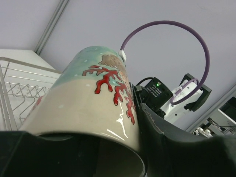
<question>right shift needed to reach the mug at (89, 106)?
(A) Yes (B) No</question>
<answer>(B) No</answer>
